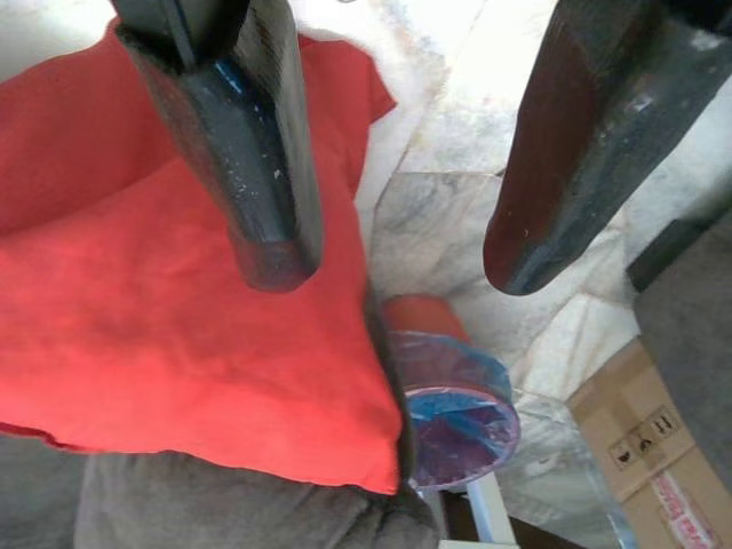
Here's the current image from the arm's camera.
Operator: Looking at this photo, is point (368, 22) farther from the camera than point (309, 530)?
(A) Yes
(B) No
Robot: A
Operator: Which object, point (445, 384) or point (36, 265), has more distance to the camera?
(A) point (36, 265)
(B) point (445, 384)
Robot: B
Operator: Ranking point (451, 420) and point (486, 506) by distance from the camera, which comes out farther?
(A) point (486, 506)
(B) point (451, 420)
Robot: A
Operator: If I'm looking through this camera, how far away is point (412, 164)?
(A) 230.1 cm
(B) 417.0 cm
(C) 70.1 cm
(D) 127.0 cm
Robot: C
